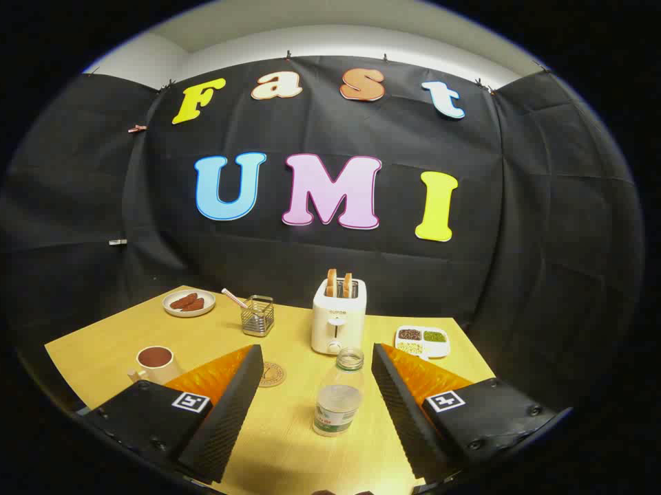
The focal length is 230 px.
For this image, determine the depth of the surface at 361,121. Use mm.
786 millimetres.
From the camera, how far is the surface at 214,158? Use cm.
The depth is 81.3 centimetres.
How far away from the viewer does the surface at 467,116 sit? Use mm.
Close to 753 millimetres.
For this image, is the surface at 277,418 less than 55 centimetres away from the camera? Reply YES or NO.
YES
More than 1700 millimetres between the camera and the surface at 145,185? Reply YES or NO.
NO
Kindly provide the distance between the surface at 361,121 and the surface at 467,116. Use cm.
About 55.3 centimetres apart.
